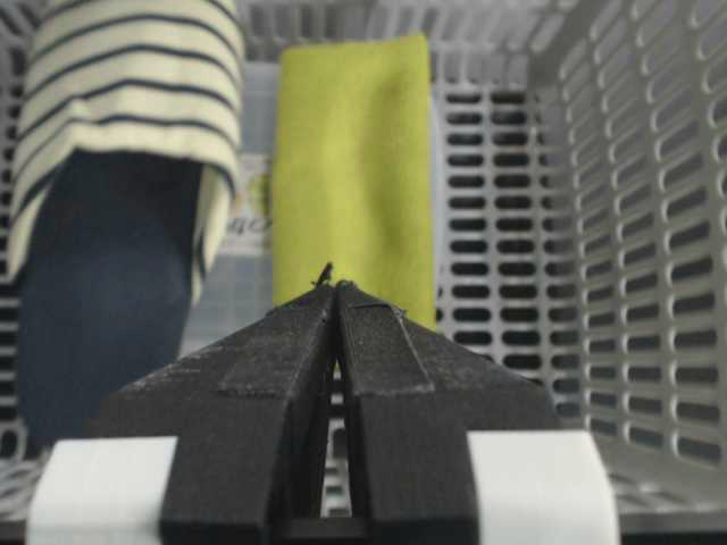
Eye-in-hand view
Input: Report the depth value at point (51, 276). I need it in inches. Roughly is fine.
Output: around 13 inches
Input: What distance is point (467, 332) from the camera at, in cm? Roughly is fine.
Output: around 39 centimeters
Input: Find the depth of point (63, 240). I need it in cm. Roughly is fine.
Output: around 32 centimeters
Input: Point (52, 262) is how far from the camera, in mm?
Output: around 324 millimeters
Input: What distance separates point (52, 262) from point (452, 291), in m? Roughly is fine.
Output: around 0.20 meters
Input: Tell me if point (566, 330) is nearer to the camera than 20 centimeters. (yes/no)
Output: no
